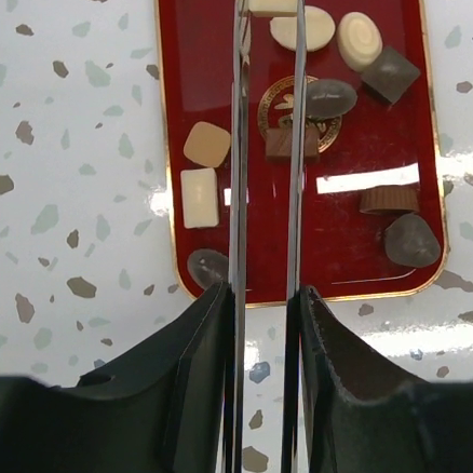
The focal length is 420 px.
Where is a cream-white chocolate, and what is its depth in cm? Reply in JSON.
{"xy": [360, 41], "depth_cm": 26.1}
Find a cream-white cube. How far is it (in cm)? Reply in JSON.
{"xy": [199, 181], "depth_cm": 26.1}
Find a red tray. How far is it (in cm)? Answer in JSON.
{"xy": [383, 144], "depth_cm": 27.4}
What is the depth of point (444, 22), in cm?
27.7
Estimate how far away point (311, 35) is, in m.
0.26
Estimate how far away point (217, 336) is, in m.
0.11
